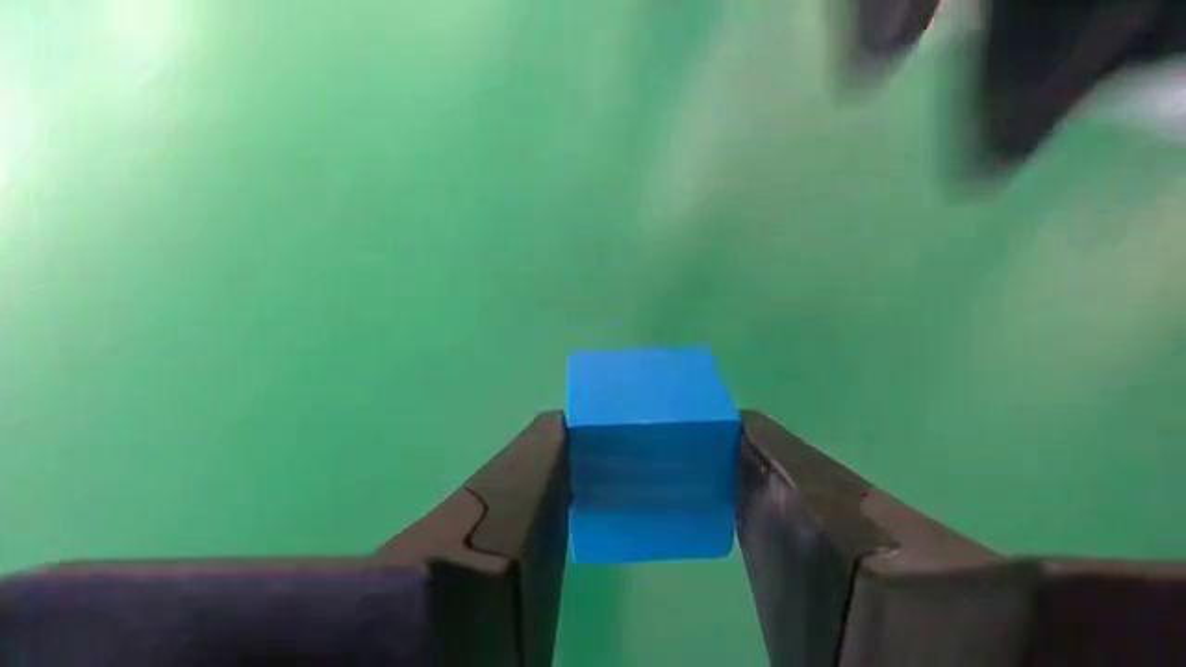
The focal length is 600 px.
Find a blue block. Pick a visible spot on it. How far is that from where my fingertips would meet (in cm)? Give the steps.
Where the fingertips would meet: pixel (652, 443), depth ≈ 11.0 cm
Blue block: pixel (653, 419), depth ≈ 9.7 cm
Ahead = object depth − fingertip depth = 9.7 − 11.0 = -1.3 cm
Right of the fingertips ≈ -0.1 cm
Down from the fingertips ≈ -0.6 cm
Distance = √(ahead² + right² + down²) = √((-1.3)² + (-0.1)² + (-0.6)²) = 1.4 cm
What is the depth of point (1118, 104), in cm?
30.1
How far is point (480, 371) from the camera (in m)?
0.186
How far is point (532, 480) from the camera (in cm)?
7.7
